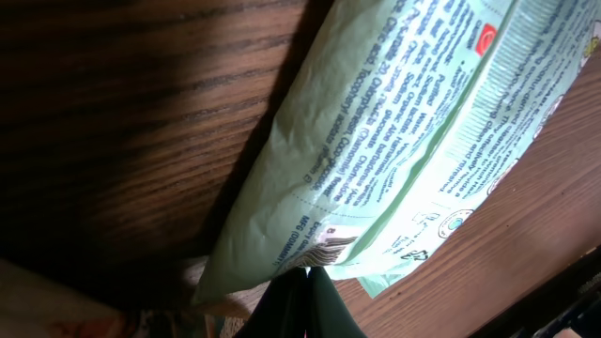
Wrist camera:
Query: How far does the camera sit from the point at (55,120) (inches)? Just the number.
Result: 2.0
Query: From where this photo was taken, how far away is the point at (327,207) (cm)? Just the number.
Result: 7.0
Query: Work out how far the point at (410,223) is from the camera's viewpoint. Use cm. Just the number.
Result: 8.8
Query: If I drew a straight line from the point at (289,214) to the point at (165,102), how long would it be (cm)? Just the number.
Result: 3.5
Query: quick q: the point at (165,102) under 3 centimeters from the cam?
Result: No
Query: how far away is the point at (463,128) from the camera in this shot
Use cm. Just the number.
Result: 7.2
